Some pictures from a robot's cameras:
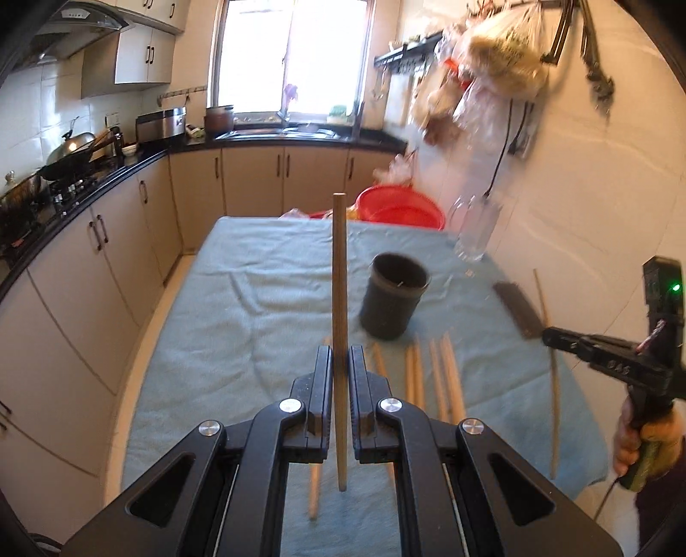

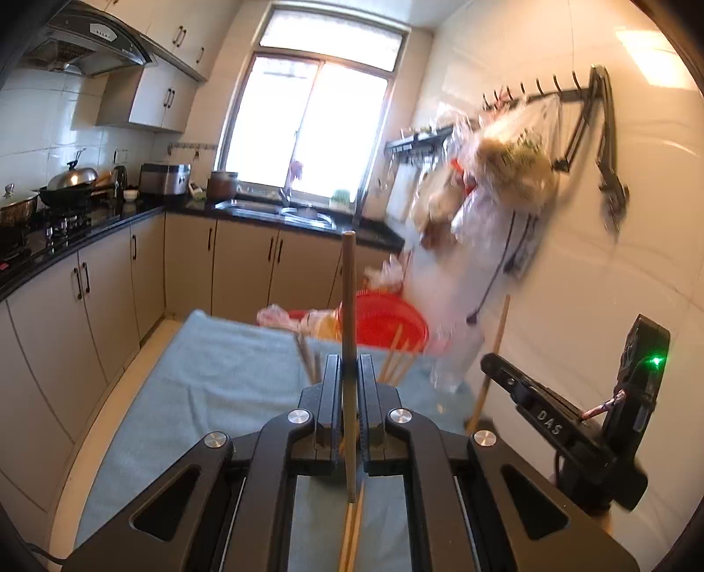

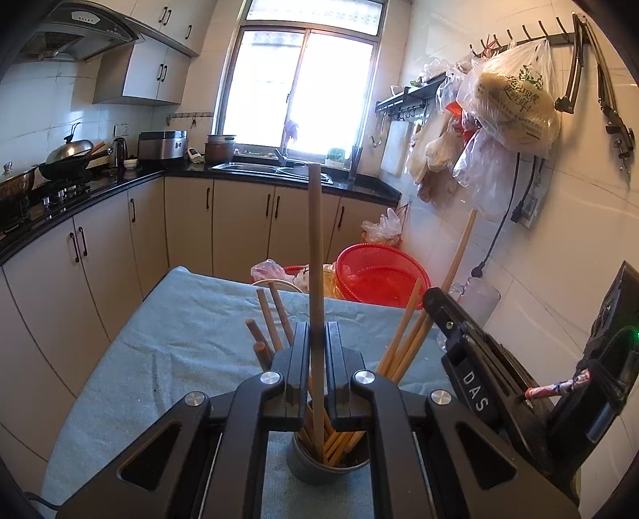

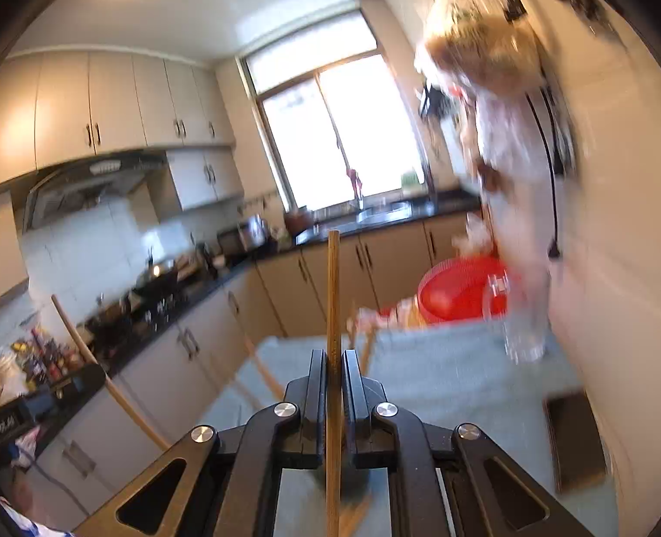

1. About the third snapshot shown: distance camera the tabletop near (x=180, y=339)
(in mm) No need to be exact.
The tabletop near (x=180, y=339) sits about 338 mm away.
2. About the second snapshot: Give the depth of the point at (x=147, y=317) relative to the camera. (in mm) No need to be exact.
Depth: 1281 mm.
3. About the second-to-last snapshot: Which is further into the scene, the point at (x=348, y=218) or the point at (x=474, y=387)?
I think the point at (x=348, y=218).
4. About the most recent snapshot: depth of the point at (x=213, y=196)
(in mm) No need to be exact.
About 1806 mm.
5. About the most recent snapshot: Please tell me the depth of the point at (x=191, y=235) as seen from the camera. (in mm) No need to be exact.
It's roughly 1902 mm from the lens.
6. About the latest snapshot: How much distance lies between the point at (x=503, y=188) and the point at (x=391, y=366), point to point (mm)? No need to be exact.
approx 785 mm
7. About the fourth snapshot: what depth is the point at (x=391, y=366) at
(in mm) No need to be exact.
That's 472 mm.
